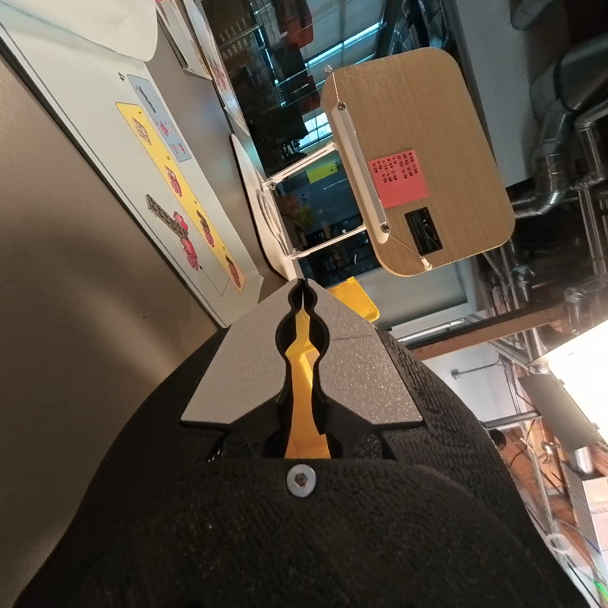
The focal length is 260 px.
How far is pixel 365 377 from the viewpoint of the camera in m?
0.076

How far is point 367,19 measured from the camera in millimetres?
4100

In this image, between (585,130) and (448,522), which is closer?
(448,522)

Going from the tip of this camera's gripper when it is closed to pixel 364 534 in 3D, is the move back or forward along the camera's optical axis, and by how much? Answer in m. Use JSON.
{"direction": "back", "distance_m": 0.110}

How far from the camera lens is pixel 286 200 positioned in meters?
3.346

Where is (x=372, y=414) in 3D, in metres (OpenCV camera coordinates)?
(0.018, 0.029, 0.067)

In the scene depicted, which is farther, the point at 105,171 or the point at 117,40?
the point at 117,40

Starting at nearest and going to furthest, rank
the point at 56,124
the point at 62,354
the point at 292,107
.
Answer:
the point at 62,354 < the point at 56,124 < the point at 292,107

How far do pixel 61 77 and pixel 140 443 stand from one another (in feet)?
0.535

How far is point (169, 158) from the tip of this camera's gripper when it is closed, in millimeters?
138

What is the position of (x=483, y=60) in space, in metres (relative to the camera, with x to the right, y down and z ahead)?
(1.549, -2.107, 2.203)

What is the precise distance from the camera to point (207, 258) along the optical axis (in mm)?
189

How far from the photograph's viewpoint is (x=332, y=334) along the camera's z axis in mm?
94

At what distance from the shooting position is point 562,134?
6.719 ft

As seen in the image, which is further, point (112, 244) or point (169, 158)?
point (169, 158)

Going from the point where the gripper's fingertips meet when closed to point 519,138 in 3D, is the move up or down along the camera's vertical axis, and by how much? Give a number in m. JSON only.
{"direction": "up", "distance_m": 1.463}

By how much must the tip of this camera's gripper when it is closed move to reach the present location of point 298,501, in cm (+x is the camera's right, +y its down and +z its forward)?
(-0.1, 5.0, -10.6)

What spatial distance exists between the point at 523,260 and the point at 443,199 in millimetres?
3573

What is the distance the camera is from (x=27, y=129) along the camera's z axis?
0.312ft

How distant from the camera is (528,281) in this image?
2.683 m

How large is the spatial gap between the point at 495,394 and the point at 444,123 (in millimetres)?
5685

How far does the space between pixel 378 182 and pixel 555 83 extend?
9.443 ft

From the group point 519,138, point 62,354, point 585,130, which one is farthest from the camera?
point 519,138

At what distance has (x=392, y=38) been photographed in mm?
3938

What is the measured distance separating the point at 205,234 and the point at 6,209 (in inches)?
4.77

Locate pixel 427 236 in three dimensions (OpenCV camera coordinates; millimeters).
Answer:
(189, -104, 390)

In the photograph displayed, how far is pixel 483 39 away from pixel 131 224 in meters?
3.420
